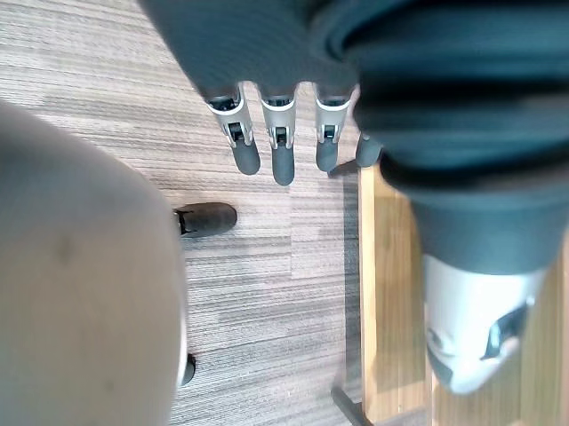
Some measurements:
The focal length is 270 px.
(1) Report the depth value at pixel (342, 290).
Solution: Pixel (342, 290) sits about 0.64 m away.
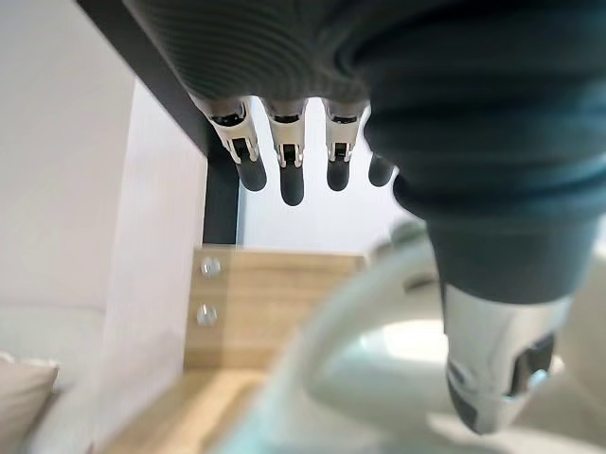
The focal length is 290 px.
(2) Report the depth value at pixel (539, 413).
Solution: Pixel (539, 413) sits about 0.13 m away.
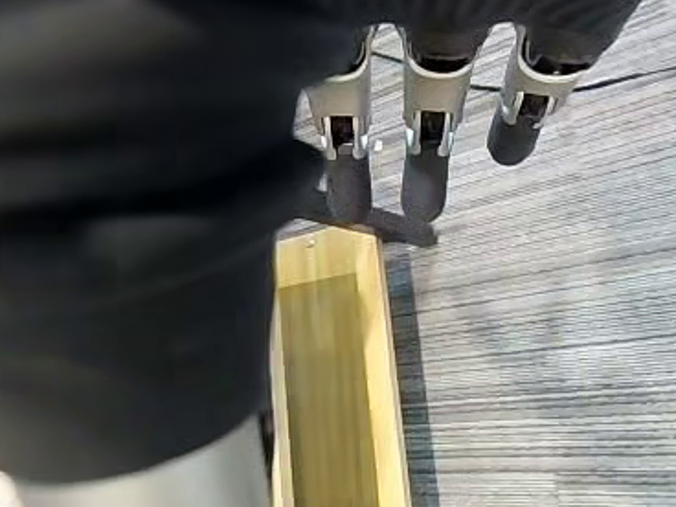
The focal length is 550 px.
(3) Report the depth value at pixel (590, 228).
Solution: Pixel (590, 228) sits about 0.54 m away.
